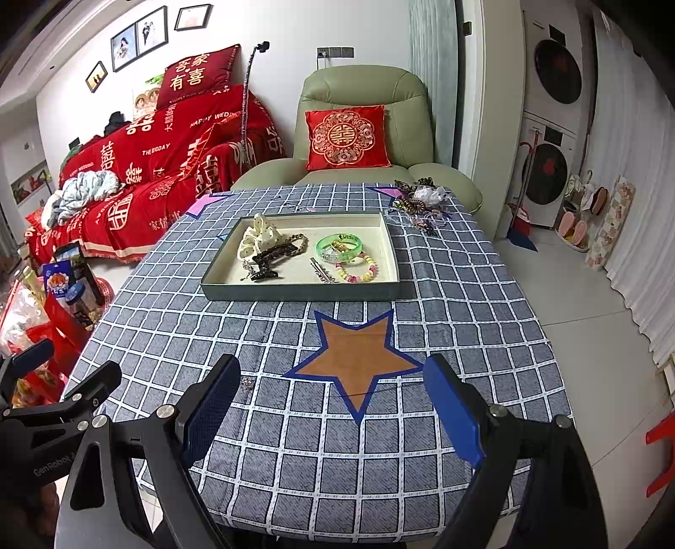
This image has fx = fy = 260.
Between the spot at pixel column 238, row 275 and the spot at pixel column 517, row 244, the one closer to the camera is the spot at pixel column 238, row 275.
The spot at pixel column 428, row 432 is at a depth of 9 inches.
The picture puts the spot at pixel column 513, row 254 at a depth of 53 inches.
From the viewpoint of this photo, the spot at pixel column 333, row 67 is 44 inches away.
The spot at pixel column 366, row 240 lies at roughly 18 inches from the camera.
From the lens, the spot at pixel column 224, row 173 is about 40 inches away.
